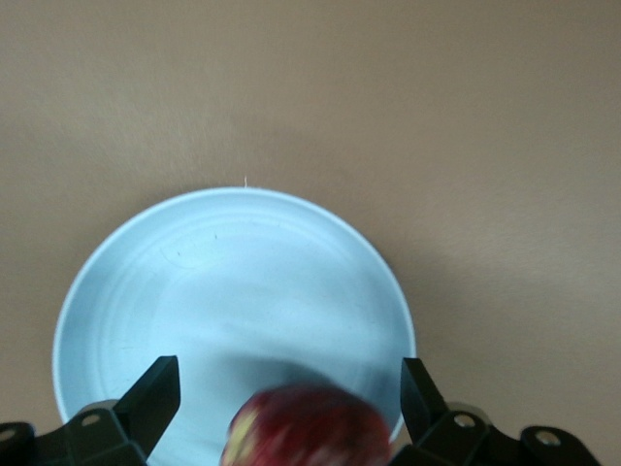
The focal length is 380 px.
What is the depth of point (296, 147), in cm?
22.4
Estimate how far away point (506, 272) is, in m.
0.244
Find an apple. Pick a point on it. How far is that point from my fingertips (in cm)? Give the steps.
Where the fingertips would meet: pixel (289, 379), depth ≈ 16.4 cm
Apple: pixel (306, 428), depth ≈ 18.0 cm
Ahead = object depth - fingertip depth = 18.0 - 16.4 = 1.6 cm
Right of the fingertips ≈ 0.7 cm
Down from the fingertips ≈ 3.0 cm
Distance = √(ahead² + right² + down²) = √(1.6² + 0.7² + 3.0²) = 3.5 cm
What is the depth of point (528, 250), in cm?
24.4
